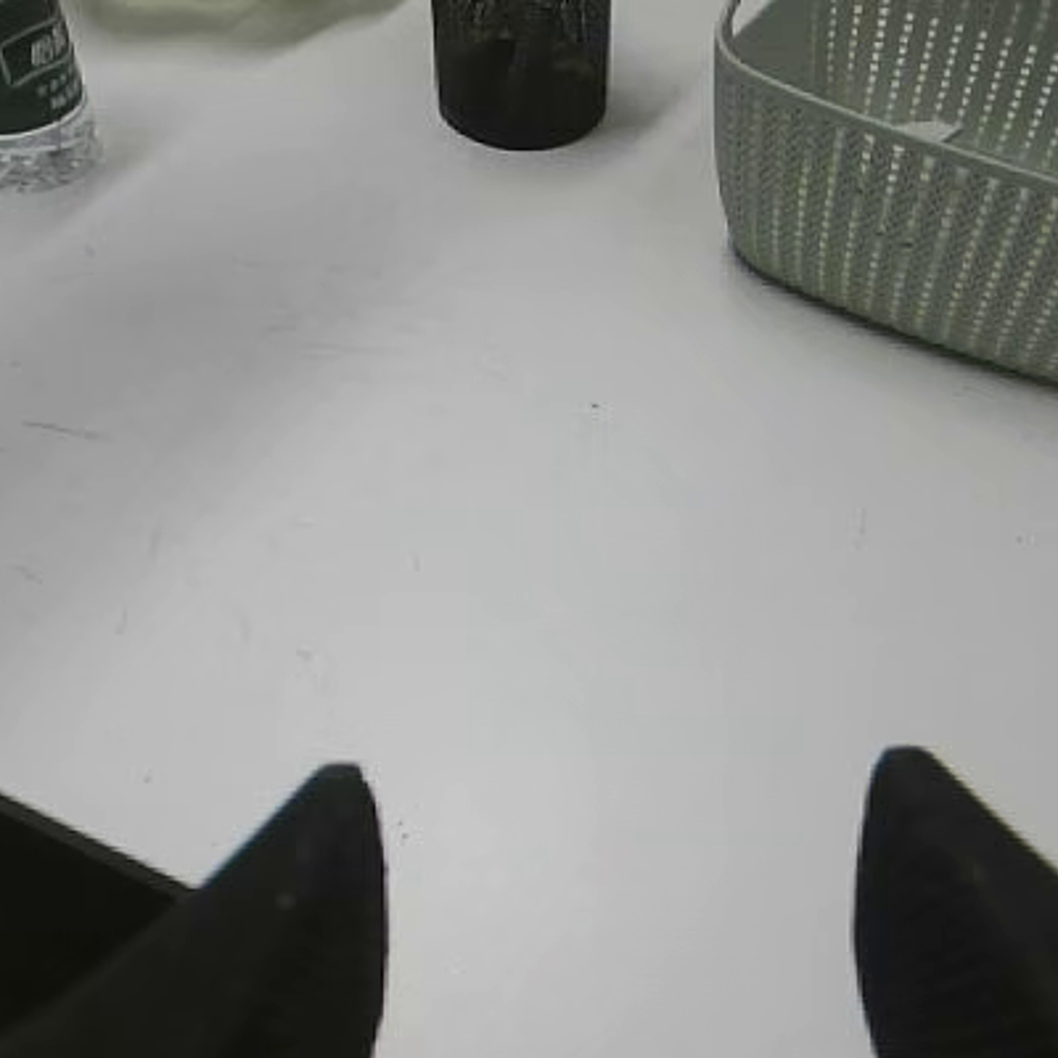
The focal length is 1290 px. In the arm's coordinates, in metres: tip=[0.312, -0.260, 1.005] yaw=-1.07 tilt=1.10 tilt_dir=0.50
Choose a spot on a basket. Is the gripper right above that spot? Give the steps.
Basket: pixel (1014, 183)
Going straight down, the gripper lands: below the picture
Gap right in the picture ≈ 0.134 m
Gap up in the picture ≈ 0.312 m
Picture right, in the arm's axes = (cos(yaw), sin(yaw)) = (cos(-1.07), sin(-1.07)) = (0.480, -0.877)
Picture up, in the arm's axes = (-sin(yaw), cos(yaw)) = (0.877, 0.480)
Move = gap right · picture right + gap up · picture up = 0.134 · (0.480, -0.877) + 0.312 · (0.877, 0.480) = (0.338, 0.032) m
Goal = tip + move = (0.312, -0.260) + (0.338, 0.032) = (0.650, -0.228) m
Distance to move = √(0.338² + 0.032²) = 0.340 m
Lined up (within 0.02 m)? 0.340 ≥ 0.02, so no
